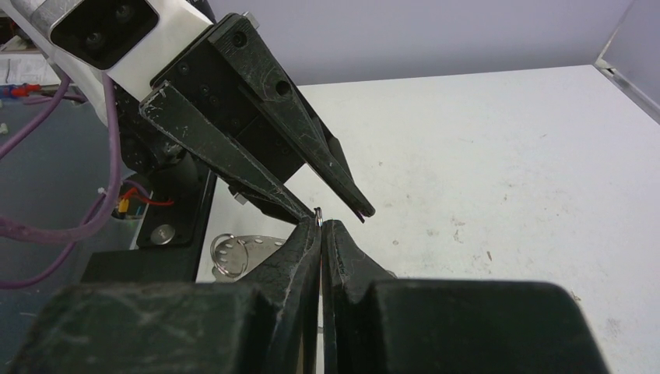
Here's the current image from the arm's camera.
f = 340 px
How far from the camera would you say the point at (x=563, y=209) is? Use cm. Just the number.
43.5
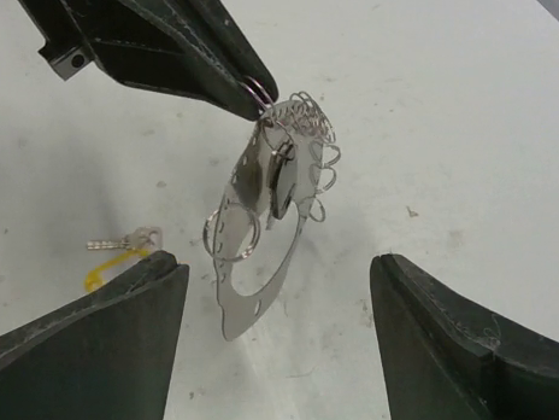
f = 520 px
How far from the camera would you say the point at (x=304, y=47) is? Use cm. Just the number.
52.1
